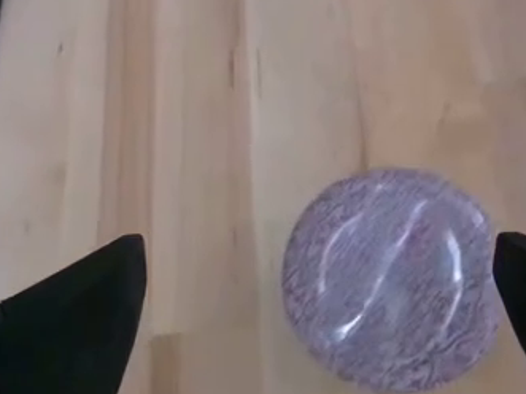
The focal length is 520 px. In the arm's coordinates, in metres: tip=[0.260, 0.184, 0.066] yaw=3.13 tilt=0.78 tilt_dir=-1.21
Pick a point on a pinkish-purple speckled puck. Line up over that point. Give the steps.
Pinkish-purple speckled puck: at (391, 280)
Where the gripper would land: (370, 286)
Gap right in the picture ≈ 0.006 m
Gap up in the picture ≈ 0.001 m
Picture right, in the arm's axes = (cos(yaw), sin(yaw)) = (cos(3.13), sin(3.13)) = (-1.000, 0.012)
Picture up, in the arm's axes = (-sin(yaw), cos(yaw)) = (-0.012, -1.000)
Move = gap right * picture right + gap up * picture up = 0.006 * (-1.000, 0.012) + 0.001 * (-0.012, -1.000) = (-0.006, -0.001) m
Goal = tip + move = (0.260, 0.184) + (-0.006, -0.001) = (0.254, 0.183) m
Distance to move = sqrt((-0.006)^2 + (-0.001)^2) = 0.006 m
Lined up before moving (within 0.02 m)? 0.006 < 0.02, so yes
